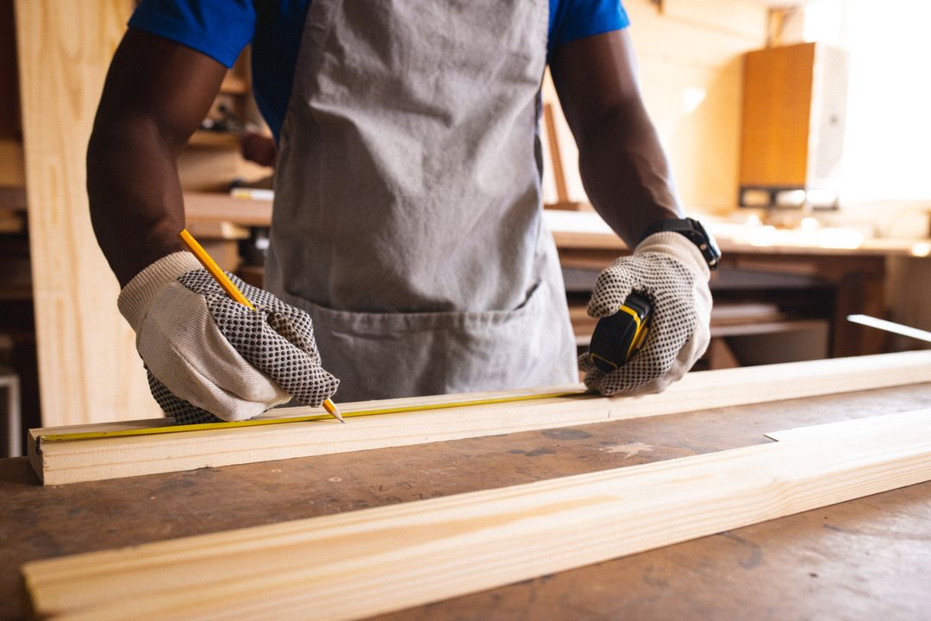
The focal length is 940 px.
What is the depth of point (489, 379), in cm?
95.5
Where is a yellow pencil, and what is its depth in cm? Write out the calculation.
Position in the image: (234, 292)
Edge pixels: (182, 229), (344, 423)
Size in the image = sqrt((344 - 182)**2 + (423 - 229)**2) = 253 px
Actual size ~ 17.6 cm
Distance from the camera = focal length * actual size / size in the image = 940 * 17.6 / 253 = 65.4 cm
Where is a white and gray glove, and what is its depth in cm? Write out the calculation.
Position in the image: (219, 344)
Edge pixels: (120, 296), (328, 397)
Size in the image = sqrt((328 - 120)**2 + (397 - 296)**2) = 231 px
Actual size ~ 16.1 cm
Distance from the camera = focal length * actual size / size in the image = 940 * 16.1 / 231 = 65.5 cm
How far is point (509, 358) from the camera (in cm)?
96.2
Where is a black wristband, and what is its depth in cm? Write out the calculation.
Position in the image: (689, 234)
Edge pixels: (655, 222), (720, 250)
Size in the image = sqrt((720 - 655)**2 + (250 - 222)**2) = 71 px
Actual size ~ 6.4 cm
Distance from the camera = focal length * actual size / size in the image = 940 * 6.4 / 71 = 84.7 cm
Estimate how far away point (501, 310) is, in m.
0.96
